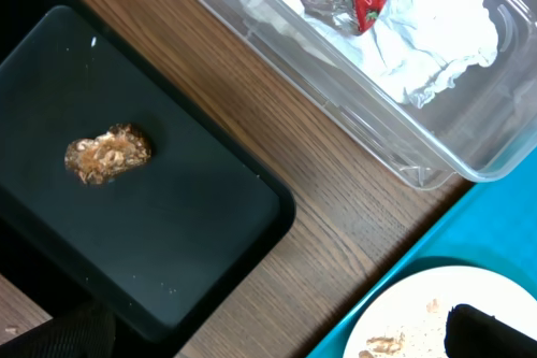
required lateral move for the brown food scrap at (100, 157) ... left
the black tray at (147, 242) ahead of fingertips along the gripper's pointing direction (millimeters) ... 177
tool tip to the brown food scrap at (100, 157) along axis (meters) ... 0.19
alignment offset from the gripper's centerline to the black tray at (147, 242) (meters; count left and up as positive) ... (0.11, -0.09)
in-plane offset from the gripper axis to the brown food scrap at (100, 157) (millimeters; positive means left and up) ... (142, -22)
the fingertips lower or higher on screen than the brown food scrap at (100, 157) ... lower
